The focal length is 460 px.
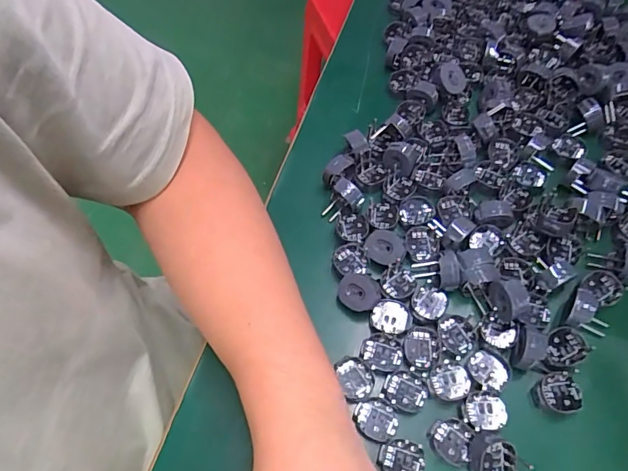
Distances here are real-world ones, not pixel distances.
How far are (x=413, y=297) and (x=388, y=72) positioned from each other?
231mm

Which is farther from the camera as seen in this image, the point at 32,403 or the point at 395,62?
the point at 395,62

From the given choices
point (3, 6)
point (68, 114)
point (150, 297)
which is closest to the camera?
point (3, 6)

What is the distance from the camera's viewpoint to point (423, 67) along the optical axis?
1.435ft

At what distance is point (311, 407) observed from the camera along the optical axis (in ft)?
0.84

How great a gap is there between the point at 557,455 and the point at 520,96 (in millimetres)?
294

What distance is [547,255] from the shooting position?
13.65 inches

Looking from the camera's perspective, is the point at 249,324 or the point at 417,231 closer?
the point at 249,324

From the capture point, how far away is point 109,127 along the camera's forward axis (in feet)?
0.89

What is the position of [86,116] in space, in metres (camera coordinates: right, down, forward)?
(-0.127, -0.066, 0.258)

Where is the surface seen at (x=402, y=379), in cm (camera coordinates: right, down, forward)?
(5.9, 9.6, 30.9)

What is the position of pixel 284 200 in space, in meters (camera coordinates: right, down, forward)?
(-0.025, -0.030, 0.398)

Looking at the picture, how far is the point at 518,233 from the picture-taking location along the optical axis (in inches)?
13.96

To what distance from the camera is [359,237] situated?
35.8 centimetres

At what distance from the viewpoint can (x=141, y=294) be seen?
47.0cm

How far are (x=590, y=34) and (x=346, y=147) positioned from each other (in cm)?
25.0

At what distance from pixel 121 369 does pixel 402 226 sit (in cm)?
23.3

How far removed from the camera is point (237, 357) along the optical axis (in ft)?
0.87

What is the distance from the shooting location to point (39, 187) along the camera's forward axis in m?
0.26

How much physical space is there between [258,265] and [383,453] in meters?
0.14

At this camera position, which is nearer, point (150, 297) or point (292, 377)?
point (292, 377)

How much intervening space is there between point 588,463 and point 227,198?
0.952 feet

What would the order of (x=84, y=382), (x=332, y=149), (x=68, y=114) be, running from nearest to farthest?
(x=68, y=114) < (x=84, y=382) < (x=332, y=149)
